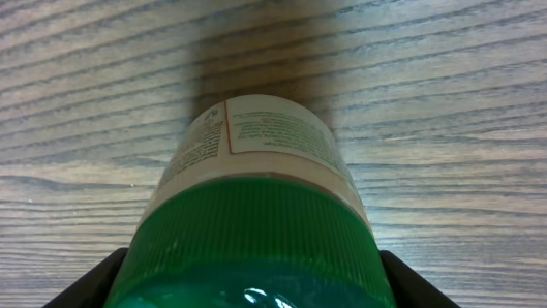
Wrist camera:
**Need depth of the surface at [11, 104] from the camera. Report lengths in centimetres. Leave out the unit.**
14.6

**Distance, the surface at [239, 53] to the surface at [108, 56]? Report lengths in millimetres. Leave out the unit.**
55

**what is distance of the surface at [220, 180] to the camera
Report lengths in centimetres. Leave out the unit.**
7.6

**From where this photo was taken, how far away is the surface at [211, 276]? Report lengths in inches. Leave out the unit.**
2.4

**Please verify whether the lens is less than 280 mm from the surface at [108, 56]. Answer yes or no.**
Yes.

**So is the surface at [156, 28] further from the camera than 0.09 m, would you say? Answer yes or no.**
Yes.

